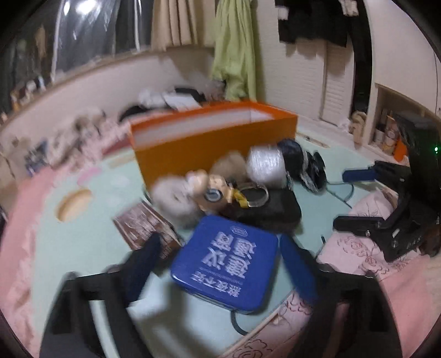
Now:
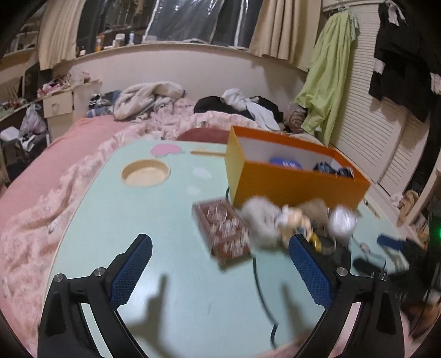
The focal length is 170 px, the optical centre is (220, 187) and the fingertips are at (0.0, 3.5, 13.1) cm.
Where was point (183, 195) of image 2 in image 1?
[107, 211]
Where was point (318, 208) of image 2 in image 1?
[231, 161]
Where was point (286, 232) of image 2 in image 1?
[198, 200]
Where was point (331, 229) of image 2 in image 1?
[253, 176]
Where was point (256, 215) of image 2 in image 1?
[165, 197]
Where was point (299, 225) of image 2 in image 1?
[207, 186]
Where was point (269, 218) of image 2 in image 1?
[180, 194]
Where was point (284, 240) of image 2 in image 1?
[204, 211]
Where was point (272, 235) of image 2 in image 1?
[187, 210]
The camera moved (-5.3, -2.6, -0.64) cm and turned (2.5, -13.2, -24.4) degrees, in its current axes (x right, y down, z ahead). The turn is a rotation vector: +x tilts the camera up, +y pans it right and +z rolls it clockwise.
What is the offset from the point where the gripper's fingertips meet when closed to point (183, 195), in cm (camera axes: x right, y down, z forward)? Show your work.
Match in image 1: (107, 211)
Lens distortion: too large to triangulate
Depth by eye: about 21.1 cm
Right of the camera = (x - centre x) * depth / focal length = (183 - 220) * 21.1 / 170 = -4.6 cm
Down from the camera = (y - centre y) * depth / focal length = (195 - 187) * 21.1 / 170 = 1.0 cm
From the fingertips = (right, down, depth) - fingertips = (-4.6, 1.0, 21.1) - (0.0, 3.5, 13.1) = (-4.6, -2.5, 8.0) cm
Would closing now pinch that exact spot? no
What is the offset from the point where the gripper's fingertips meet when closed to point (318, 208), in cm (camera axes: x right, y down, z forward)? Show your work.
Match in image 1: (231, 161)
Lens distortion: too large to triangulate
Depth by eye: about 15.8 cm
Right of the camera: about 10.4 cm
Down from the camera: about 2.3 cm
From the fingertips = (right, down, depth) - fingertips = (10.4, 2.3, 15.8) - (0.0, 3.5, 13.1) = (10.4, -1.2, 2.7) cm
Would closing now pinch that exact spot? no
